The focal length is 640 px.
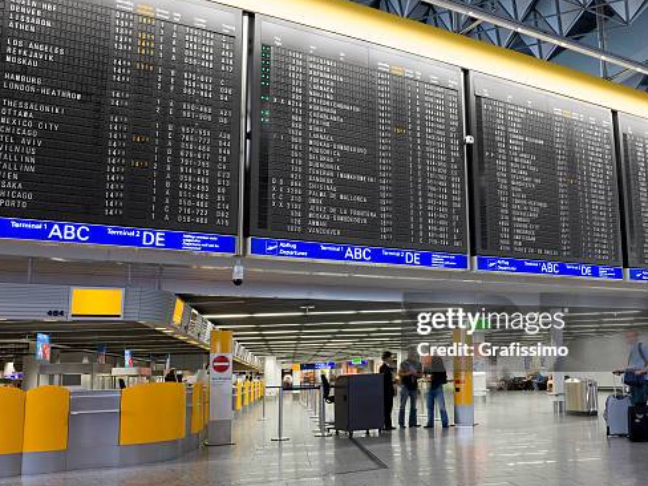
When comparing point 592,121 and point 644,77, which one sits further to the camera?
point 644,77

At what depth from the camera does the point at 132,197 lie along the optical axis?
274 inches

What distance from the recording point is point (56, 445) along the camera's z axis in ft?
23.1

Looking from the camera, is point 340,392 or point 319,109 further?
point 340,392

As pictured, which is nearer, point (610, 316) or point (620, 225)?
point (620, 225)

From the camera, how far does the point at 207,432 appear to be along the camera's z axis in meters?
10.2

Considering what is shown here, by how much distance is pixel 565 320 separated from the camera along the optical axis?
40.9 feet

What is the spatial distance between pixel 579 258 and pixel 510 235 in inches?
53.5

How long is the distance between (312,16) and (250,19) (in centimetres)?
91

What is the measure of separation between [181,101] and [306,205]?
1.89 meters

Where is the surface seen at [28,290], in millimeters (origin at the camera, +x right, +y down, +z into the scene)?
(-3399, 542, 7382)

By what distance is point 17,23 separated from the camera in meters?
6.73

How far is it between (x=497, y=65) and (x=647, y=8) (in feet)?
17.3

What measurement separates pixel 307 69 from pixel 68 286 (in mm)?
3956

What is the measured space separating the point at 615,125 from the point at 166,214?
775 cm

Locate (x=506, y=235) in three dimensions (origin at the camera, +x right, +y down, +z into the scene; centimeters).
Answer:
(261, -10, 912)

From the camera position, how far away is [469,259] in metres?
8.85

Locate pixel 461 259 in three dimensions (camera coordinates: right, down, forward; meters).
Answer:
(1.88, 0.23, 8.75)

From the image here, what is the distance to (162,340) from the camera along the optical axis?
48.1ft

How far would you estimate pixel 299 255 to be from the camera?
7530mm

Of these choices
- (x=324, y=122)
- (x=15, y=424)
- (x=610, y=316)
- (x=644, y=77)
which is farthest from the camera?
(x=644, y=77)

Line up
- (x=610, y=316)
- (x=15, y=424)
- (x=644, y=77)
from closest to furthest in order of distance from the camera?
(x=15, y=424) < (x=610, y=316) < (x=644, y=77)

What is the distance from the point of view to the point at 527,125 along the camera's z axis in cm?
982
